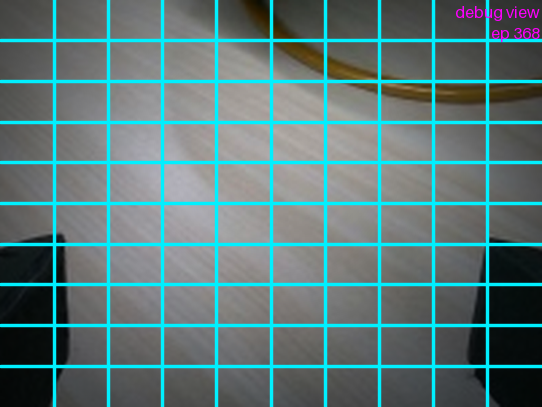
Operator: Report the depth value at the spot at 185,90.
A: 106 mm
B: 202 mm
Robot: B: 202 mm
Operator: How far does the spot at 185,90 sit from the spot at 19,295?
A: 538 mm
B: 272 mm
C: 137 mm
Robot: C: 137 mm
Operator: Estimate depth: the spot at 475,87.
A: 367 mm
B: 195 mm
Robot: B: 195 mm
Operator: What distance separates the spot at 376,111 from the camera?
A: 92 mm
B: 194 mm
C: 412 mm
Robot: B: 194 mm
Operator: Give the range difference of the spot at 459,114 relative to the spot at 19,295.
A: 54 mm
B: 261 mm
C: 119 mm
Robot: C: 119 mm
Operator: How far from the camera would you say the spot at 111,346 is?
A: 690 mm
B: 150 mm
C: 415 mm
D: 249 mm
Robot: B: 150 mm
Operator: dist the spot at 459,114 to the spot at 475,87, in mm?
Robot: 10 mm
